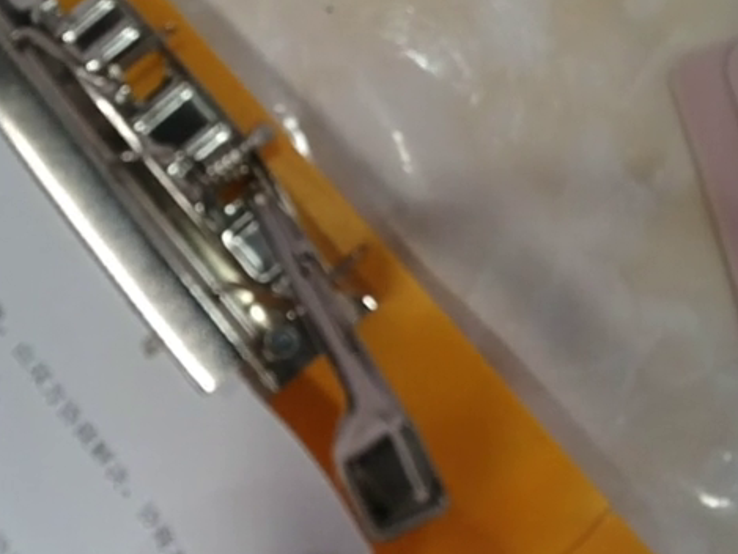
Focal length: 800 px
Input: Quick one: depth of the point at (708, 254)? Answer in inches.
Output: 5.2
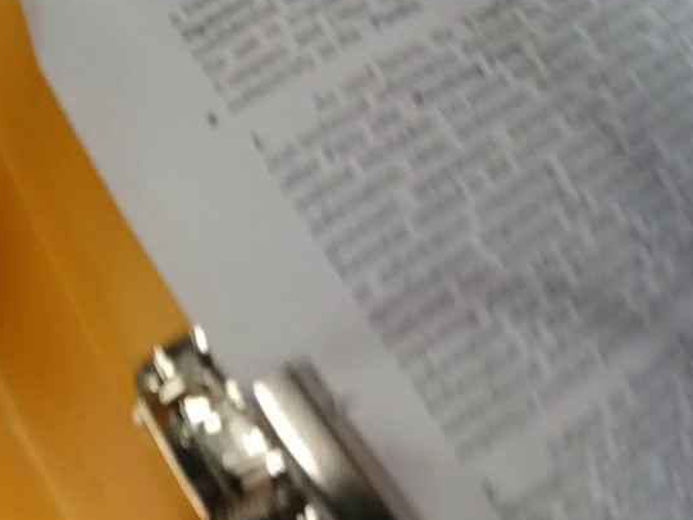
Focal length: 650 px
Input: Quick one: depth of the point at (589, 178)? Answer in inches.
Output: 4.4
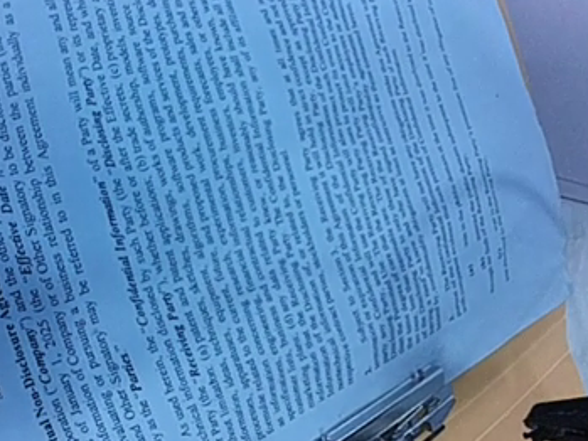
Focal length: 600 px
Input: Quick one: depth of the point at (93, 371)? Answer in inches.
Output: 5.7
